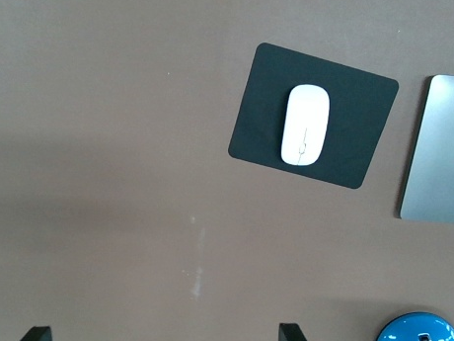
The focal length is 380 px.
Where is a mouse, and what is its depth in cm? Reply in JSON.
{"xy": [308, 103], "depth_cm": 51.9}
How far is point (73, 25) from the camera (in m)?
0.511
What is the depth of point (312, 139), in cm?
53.1
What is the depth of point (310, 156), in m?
0.541
